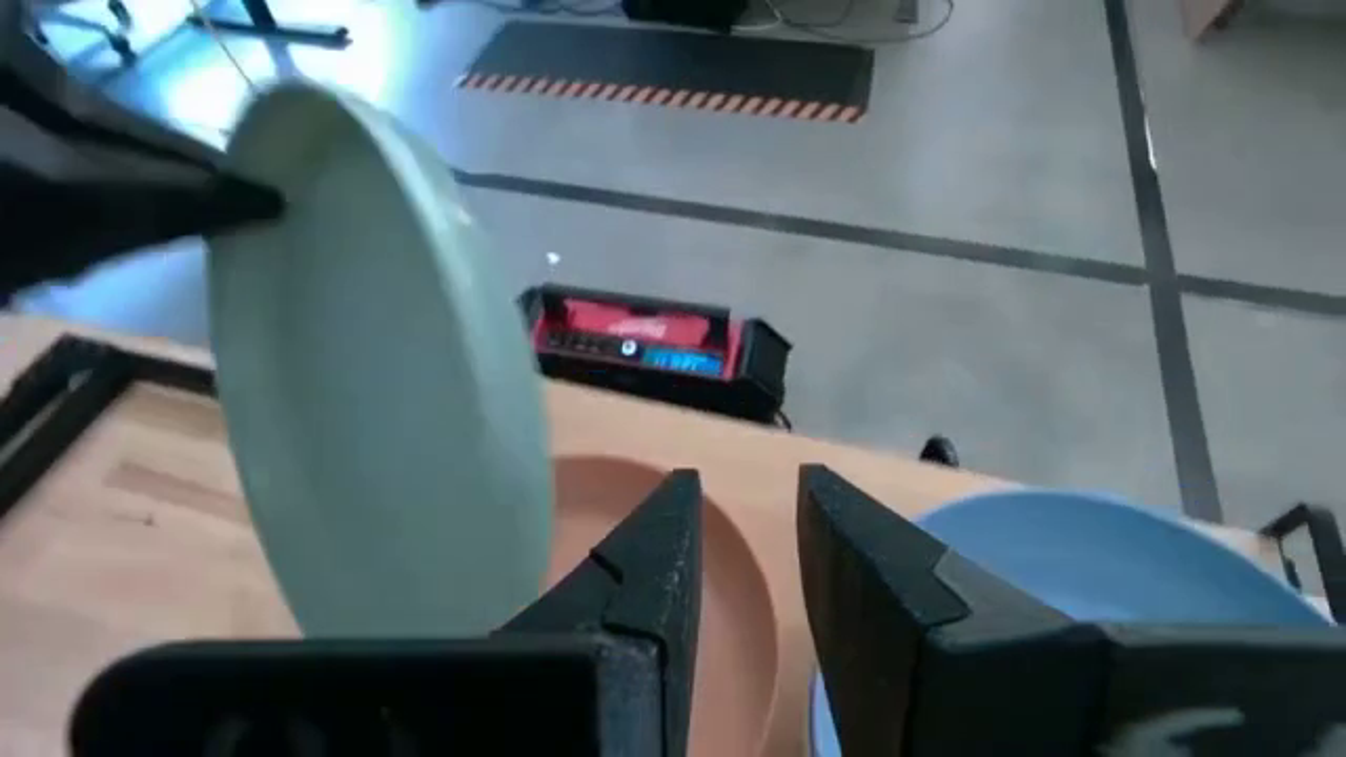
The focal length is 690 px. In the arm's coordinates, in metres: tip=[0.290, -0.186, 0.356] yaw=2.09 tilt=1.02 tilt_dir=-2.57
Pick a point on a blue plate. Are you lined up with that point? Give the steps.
Blue plate: pixel (1096, 554)
Spot straight below the gripper: (759, 735)
Offset right in the picture ≈ 0.150 m
Offset up in the picture ≈ 0.066 m
Picture right, in the arm's axes = (cos(yaw), sin(yaw)) = (cos(2.09), sin(2.09)) = (-0.496, 0.868)
Picture up, in the arm's axes = (-sin(yaw), cos(yaw)) = (-0.868, -0.496)
Move = offset right × picture right + offset up × picture up = 0.150 × (-0.496, 0.868) + 0.066 × (-0.868, -0.496) = (-0.132, 0.097) m
New position = tip + move = (0.290, -0.186) + (-0.132, 0.097) = (0.158, -0.089) m
Distance to move = √((-0.132)² + 0.097²) = 0.164 m
Lined up (within 0.02 m)? 0.164 ≥ 0.02, so no
